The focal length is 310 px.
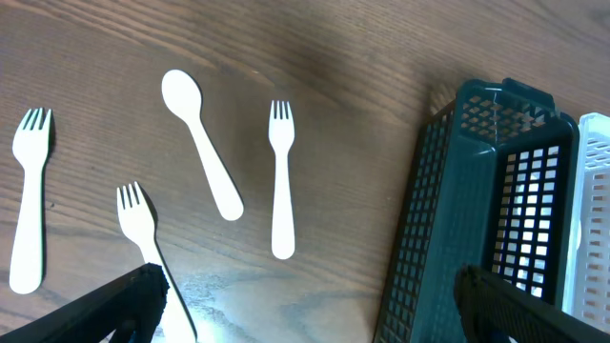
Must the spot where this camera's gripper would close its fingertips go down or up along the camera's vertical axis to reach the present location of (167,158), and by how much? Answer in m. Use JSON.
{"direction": "up", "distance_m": 0.047}

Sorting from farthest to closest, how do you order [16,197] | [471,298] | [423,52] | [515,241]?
[423,52] > [515,241] > [16,197] > [471,298]

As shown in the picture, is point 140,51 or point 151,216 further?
point 140,51

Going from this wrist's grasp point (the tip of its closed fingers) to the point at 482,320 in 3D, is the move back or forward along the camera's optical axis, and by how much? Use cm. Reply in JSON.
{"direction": "back", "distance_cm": 1.8}

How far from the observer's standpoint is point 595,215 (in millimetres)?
366

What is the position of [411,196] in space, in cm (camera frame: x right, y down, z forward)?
(10.7, 2.5, 32.0)

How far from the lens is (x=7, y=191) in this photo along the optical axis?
0.871 feet

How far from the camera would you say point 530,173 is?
31.2 cm

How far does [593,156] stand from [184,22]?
18.83 inches

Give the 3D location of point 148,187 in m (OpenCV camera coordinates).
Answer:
(-0.149, 0.014, 0.288)

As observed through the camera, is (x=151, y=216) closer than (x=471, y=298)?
No

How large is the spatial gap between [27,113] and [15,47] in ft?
0.214

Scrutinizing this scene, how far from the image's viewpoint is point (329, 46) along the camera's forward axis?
34.3 centimetres

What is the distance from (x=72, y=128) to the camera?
28.3 cm

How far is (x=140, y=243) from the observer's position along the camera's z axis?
0.280 m

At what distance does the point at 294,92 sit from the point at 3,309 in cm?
31.7

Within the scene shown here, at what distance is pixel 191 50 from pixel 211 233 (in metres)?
0.185

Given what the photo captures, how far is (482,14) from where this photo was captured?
391 millimetres

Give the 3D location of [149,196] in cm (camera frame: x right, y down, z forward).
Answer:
(-14.8, 2.3, 28.7)

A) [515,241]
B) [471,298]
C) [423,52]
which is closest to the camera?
[471,298]

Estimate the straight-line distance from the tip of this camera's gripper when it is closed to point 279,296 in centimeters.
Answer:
22.1

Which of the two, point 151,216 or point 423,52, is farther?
point 423,52

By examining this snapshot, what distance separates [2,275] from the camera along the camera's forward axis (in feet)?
0.842

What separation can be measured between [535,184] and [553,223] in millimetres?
46

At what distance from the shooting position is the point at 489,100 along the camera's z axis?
0.921 feet

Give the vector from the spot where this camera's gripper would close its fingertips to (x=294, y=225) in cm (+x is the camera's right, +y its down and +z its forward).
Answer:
(-1.2, 1.9, 21.4)

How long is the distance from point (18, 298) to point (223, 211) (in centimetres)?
18.0
